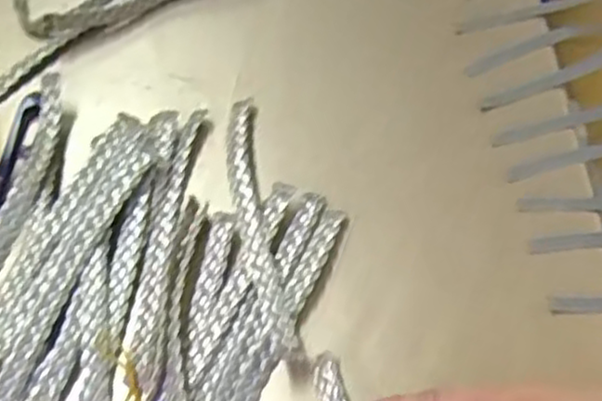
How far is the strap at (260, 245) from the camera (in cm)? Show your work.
Endpoints: (236, 102), (278, 357)
Real span ≈ 13.6 cm
Span in the image = √((278 - 236)² + (357 - 102)²) = 258 px
Focal length ≈ 750 px
Distance from the camera = focal length · real span / span in the image = 750 · 13.6 / 258 = 39.5 cm
